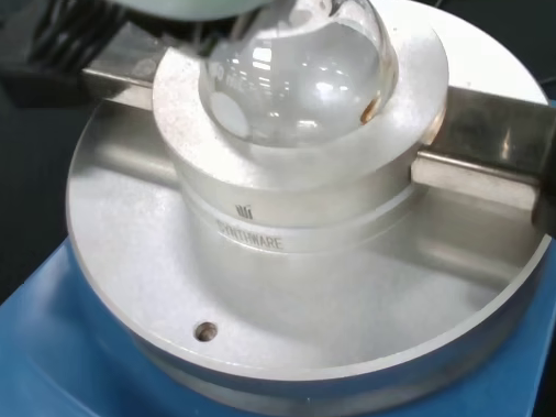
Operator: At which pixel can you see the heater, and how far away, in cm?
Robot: (306, 261), 17.0 cm
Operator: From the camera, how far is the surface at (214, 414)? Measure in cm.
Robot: ~18.6 cm.
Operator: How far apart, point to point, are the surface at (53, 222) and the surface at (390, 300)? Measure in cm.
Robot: ~20.1 cm.
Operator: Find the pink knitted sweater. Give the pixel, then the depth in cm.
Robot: I don't see any pink knitted sweater in this image.
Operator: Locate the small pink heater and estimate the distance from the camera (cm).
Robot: The camera can't see the small pink heater from here.
